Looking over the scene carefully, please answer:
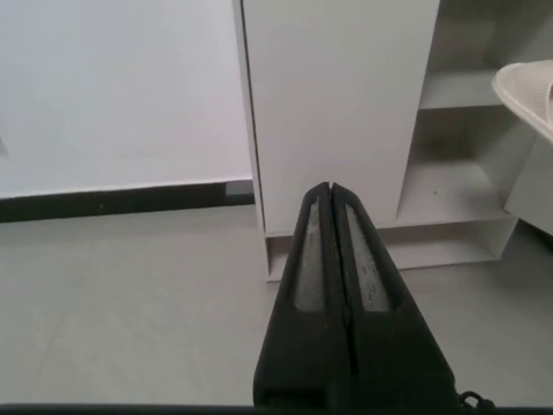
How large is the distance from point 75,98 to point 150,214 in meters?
0.28

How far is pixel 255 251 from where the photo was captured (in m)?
0.78

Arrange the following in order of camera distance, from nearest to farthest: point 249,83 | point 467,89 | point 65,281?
point 249,83 → point 467,89 → point 65,281

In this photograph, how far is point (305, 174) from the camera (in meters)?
0.56

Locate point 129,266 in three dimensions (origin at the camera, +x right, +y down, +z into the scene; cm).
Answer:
(-29.0, 11.7, 75.9)

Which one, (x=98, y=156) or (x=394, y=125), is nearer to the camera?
(x=394, y=125)

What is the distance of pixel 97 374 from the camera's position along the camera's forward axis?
1.972 feet

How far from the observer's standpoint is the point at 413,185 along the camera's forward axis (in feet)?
2.33

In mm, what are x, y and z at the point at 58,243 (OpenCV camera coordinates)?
(-456, 76, 808)

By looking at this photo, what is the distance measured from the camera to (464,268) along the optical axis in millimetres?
734

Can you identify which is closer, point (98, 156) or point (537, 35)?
point (537, 35)

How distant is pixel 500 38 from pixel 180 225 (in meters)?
0.71

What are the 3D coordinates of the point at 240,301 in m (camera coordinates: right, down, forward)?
(-0.067, 0.172, 0.692)

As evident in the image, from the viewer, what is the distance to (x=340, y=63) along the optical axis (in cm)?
45.6

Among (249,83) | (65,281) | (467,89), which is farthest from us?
(65,281)

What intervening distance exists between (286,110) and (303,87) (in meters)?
0.04

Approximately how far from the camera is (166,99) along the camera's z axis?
72.3 centimetres

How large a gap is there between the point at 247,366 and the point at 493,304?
0.46 m

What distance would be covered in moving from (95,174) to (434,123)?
0.73 metres

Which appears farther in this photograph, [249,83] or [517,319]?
[517,319]

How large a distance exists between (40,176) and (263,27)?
626 millimetres

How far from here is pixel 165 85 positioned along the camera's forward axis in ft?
2.32

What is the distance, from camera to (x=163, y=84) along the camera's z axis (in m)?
0.71
